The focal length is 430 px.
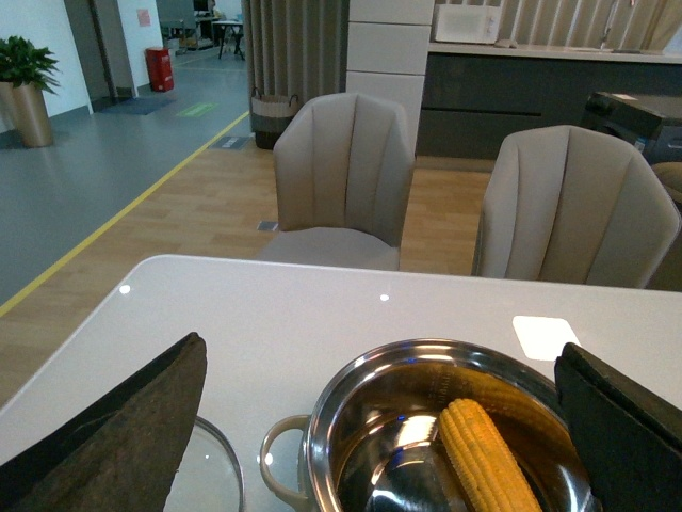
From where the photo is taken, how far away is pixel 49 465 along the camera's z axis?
0.060 m

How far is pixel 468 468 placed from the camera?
363 millimetres

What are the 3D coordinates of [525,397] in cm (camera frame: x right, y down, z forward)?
(16.6, 12.0, 37.8)

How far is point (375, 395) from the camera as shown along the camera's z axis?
1.287 ft

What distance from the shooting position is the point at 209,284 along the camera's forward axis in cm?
75.2

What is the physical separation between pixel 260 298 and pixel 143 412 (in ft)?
2.149

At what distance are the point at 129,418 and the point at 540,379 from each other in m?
0.379

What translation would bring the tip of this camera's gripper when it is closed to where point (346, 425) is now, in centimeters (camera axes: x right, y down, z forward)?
(-0.3, 12.1, 27.1)

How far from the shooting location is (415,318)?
68.5 centimetres

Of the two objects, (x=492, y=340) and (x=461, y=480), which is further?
(x=492, y=340)

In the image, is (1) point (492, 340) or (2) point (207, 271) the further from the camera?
(2) point (207, 271)

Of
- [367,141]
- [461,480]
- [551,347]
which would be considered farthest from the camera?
[367,141]

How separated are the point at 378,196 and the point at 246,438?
110.7 centimetres

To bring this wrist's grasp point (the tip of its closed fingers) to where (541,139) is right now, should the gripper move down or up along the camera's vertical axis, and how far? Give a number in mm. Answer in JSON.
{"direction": "up", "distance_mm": 350}

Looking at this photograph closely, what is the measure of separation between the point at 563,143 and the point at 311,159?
2.584 feet

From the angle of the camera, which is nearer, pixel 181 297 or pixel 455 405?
pixel 455 405

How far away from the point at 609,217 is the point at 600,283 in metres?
0.183

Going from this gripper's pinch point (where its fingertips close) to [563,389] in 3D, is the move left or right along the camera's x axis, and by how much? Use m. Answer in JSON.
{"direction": "right", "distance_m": 0.042}

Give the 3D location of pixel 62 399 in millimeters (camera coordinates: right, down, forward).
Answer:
(-347, 171, 525)

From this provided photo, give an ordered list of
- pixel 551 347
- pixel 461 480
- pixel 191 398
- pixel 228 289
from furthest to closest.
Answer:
pixel 228 289
pixel 551 347
pixel 461 480
pixel 191 398

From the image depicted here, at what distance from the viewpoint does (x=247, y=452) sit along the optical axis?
0.467 meters

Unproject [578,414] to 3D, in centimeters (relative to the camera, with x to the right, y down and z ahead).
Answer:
(5.1, 3.3, 9.1)

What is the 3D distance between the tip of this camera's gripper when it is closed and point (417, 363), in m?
0.309

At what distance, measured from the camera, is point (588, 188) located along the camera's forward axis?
1.123m

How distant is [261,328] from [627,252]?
0.985 meters

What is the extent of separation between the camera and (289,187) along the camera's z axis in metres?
1.494

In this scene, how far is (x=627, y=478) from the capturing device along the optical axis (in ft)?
0.257
